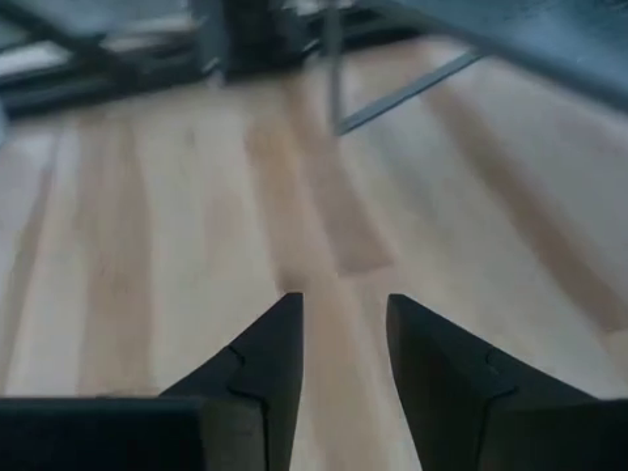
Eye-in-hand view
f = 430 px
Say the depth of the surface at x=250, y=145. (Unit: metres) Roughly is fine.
0.39 metres.

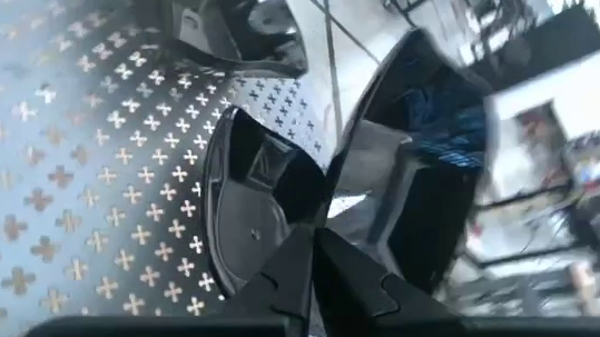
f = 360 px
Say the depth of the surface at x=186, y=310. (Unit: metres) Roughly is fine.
0.13 metres.

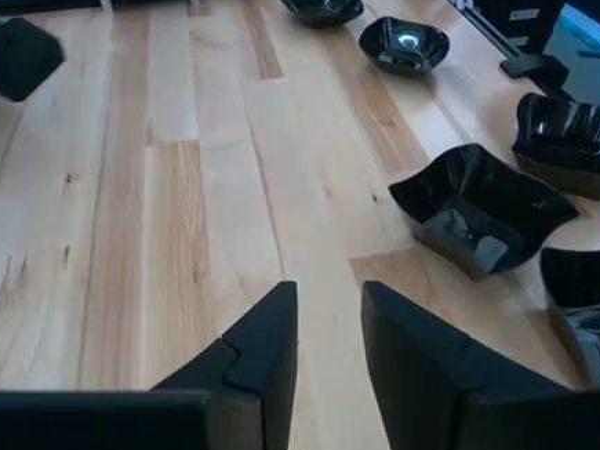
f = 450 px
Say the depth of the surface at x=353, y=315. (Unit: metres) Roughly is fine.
0.26 metres.

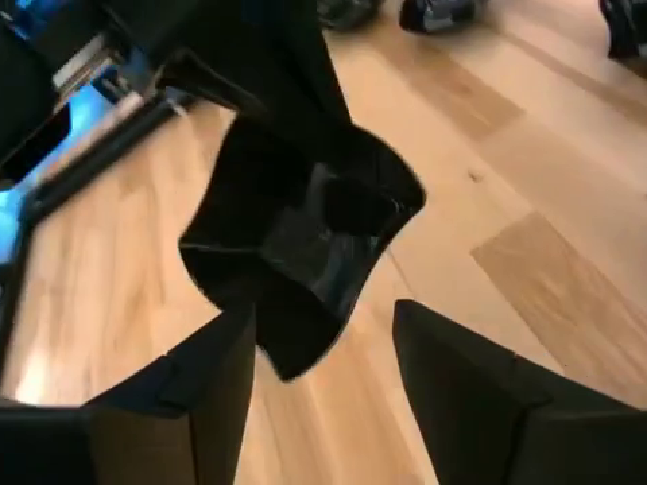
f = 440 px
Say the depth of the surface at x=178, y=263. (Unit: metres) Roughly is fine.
0.42 metres.

